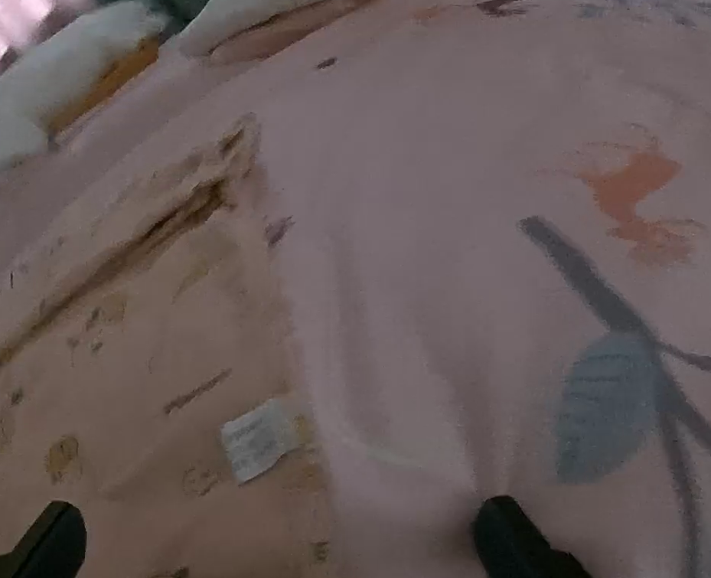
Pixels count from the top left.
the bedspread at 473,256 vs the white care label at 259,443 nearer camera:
The white care label
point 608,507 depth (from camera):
8.0 cm
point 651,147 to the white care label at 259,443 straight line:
18.0 cm
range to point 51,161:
59.7 cm
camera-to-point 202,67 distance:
53.5 cm
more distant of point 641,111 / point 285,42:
Point 285,42
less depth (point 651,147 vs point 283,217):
Point 651,147
